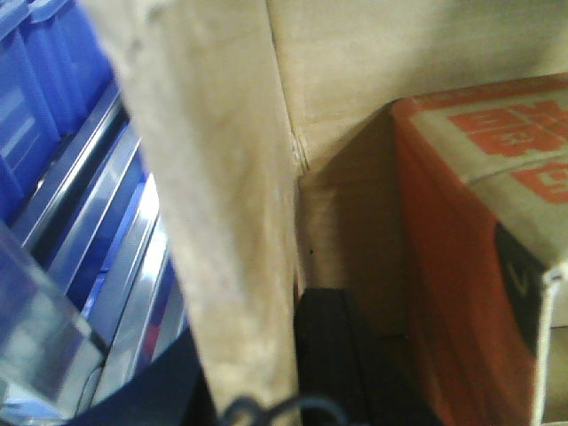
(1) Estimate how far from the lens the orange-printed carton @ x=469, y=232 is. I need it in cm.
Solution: approximately 13 cm
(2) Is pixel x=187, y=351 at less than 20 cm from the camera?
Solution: yes
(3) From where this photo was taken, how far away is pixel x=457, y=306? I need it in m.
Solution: approximately 0.15 m
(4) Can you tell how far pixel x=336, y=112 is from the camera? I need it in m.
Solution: approximately 0.22 m
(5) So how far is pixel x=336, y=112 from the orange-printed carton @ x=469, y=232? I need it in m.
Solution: approximately 0.11 m
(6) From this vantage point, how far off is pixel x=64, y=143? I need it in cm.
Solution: approximately 52 cm
